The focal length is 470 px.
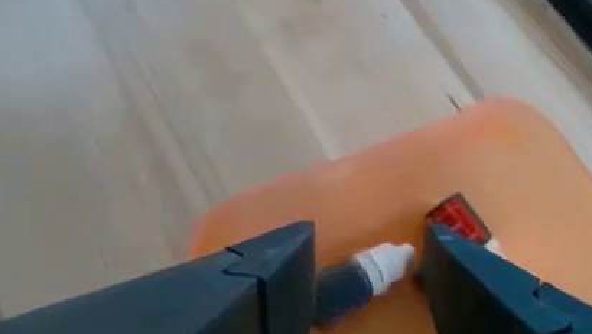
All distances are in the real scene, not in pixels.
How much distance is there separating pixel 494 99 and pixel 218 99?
14.0cm

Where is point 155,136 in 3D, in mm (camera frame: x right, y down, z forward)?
(-58, -13, 200)

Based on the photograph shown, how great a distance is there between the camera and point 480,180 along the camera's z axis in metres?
0.21

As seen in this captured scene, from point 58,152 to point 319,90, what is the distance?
0.11 m

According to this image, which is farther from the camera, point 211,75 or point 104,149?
point 211,75

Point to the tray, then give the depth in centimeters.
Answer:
(539, 233), 20.4 centimeters

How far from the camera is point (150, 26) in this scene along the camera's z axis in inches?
8.84

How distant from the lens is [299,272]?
86 millimetres

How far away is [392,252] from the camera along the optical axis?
180 mm

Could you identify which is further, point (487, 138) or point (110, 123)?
point (487, 138)

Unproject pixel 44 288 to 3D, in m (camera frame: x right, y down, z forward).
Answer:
(-0.087, 0.042, 0.169)

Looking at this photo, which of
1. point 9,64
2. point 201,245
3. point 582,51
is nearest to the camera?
point 201,245

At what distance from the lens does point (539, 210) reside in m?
0.21

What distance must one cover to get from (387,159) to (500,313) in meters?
0.15

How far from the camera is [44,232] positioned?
0.581 ft

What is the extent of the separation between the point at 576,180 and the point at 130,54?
220mm

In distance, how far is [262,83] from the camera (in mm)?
220

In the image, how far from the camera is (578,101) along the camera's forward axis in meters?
0.24
